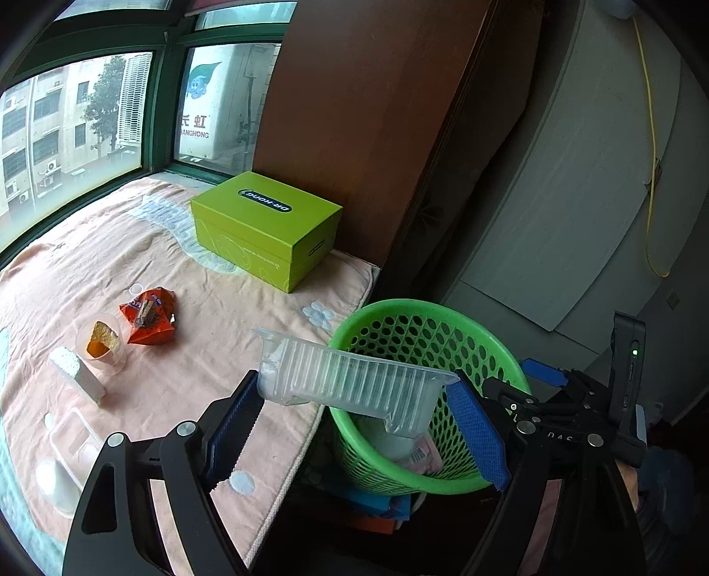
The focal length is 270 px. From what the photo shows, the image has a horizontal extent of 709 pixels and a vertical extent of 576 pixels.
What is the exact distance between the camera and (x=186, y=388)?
0.787ft

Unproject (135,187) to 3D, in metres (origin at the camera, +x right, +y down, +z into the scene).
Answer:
(-0.575, -0.300, 0.498)

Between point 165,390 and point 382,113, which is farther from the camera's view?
point 382,113

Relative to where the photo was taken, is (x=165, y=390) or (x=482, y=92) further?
(x=482, y=92)

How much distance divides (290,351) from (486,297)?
0.73 meters

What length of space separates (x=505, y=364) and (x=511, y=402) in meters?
0.19

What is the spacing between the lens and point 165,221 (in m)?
0.44

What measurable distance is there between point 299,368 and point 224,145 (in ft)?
3.51

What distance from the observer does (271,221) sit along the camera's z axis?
1.145ft

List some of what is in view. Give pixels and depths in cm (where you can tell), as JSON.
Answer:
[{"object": "green mesh basket", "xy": [426, 310]}, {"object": "red snack wrapper", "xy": [149, 317], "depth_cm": 25.0}, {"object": "white cup", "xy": [53, 483]}, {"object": "pink blanket", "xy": [213, 310], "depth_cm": 32.5}, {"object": "green shoebox", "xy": [266, 231], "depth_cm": 33.3}, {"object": "white foam block", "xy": [78, 381]}]

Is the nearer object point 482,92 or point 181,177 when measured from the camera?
point 482,92

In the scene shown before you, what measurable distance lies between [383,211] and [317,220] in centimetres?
12.3

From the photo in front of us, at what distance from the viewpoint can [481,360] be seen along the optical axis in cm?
37.7

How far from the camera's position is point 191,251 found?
1.301 ft

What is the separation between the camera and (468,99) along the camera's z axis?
1.639 feet

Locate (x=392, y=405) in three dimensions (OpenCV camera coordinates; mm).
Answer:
(15, 40, 99)

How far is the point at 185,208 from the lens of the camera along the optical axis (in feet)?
1.58

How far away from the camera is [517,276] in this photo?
0.64 meters
